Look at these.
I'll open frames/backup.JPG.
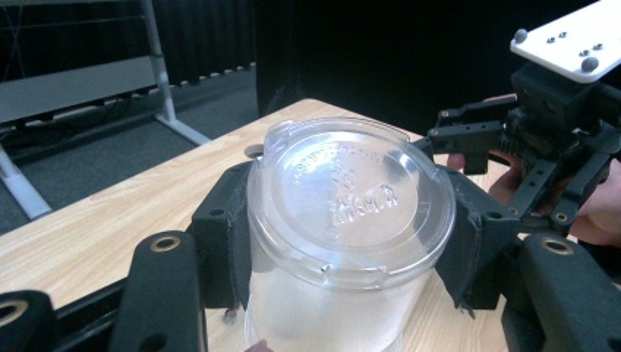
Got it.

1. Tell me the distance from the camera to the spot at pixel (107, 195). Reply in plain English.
The camera's distance to the spot at pixel (107, 195) comes out to 1.4 feet.
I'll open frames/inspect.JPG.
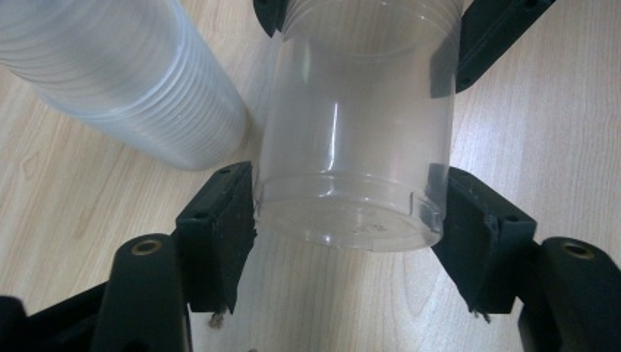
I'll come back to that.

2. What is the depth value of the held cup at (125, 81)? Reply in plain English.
The range from the camera to the held cup at (125, 81) is 0.4 feet.
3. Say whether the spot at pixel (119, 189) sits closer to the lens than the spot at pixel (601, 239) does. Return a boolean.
false
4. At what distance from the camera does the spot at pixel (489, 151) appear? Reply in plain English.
Relative to the camera, the spot at pixel (489, 151) sits at a depth of 0.7 feet.
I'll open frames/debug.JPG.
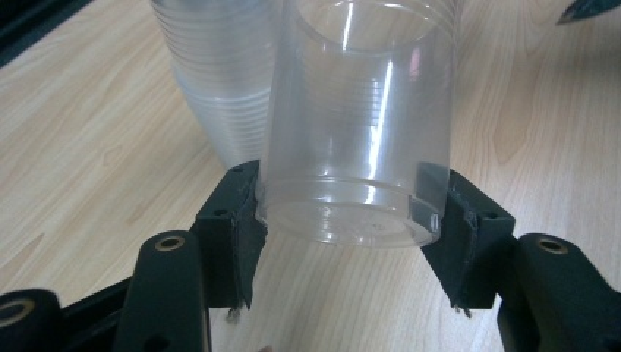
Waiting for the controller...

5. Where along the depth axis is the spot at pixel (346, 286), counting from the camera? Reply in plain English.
The camera is separated from the spot at pixel (346, 286) by 0.6 feet.
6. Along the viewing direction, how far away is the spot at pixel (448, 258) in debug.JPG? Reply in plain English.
From the lens, the spot at pixel (448, 258) in debug.JPG is about 0.3 feet away.
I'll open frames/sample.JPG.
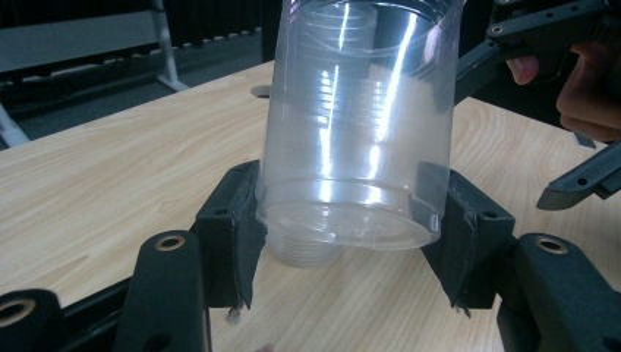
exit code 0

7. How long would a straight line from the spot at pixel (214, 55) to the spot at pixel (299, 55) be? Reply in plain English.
The distance from the spot at pixel (214, 55) to the spot at pixel (299, 55) is 7.8 feet.
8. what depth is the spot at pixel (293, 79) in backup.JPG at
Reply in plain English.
The camera's distance to the spot at pixel (293, 79) in backup.JPG comes out to 4.9 feet.
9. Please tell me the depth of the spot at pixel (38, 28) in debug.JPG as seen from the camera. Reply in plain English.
The range from the camera to the spot at pixel (38, 28) in debug.JPG is 4.6 feet.
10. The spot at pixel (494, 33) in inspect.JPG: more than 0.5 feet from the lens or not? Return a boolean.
false
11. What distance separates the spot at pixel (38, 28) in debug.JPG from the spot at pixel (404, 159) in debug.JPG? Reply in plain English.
The actual distance between the spot at pixel (38, 28) in debug.JPG and the spot at pixel (404, 159) in debug.JPG is close to 6.3 feet.
